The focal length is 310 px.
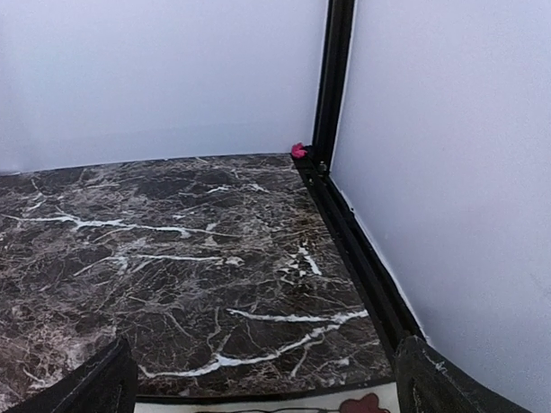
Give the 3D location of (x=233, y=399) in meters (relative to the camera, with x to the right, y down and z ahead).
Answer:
(-0.025, 0.121, 0.165)

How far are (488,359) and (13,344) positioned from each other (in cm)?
39.4

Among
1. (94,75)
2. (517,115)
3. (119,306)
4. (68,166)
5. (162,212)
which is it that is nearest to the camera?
(517,115)

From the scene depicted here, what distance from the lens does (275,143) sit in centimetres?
50.5

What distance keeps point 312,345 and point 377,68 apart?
1.051 ft

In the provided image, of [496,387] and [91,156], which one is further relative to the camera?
[91,156]

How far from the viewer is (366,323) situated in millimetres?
237

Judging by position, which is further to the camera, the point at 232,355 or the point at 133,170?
the point at 133,170

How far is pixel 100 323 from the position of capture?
0.21 metres

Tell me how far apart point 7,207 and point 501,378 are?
0.58m

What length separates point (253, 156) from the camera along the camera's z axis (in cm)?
46.1

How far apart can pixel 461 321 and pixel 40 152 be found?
0.62 metres

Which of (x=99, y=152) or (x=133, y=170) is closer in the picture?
(x=133, y=170)

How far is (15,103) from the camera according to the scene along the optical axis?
1.144ft

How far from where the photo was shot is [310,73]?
44.6 cm

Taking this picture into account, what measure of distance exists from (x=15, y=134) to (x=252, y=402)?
527 millimetres

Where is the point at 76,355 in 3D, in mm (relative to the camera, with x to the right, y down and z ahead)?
(-153, 116, 185)

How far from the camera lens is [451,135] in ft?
0.79

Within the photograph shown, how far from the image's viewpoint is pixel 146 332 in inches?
8.38

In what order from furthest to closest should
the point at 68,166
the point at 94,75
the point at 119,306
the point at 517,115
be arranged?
the point at 68,166
the point at 94,75
the point at 119,306
the point at 517,115

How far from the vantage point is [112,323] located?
0.703ft

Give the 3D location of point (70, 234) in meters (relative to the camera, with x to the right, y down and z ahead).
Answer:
(-0.228, 0.032, 0.290)

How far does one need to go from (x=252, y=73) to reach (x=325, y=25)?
0.14 meters
